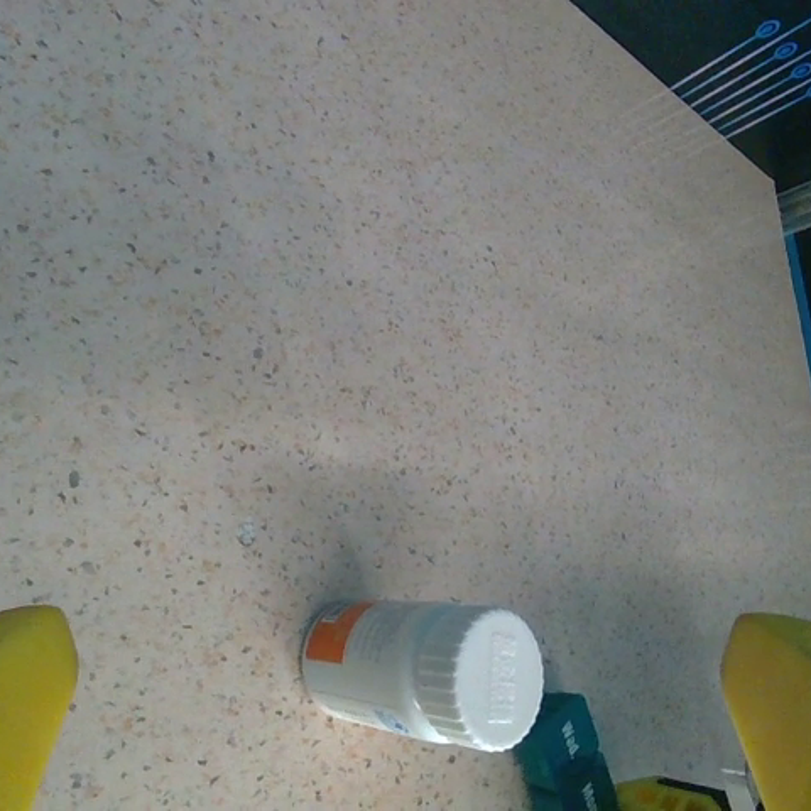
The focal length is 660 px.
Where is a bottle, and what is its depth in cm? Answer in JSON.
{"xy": [421, 673], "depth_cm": 19.8}
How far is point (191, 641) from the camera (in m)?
0.22
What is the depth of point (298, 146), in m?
0.30
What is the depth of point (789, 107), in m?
0.64
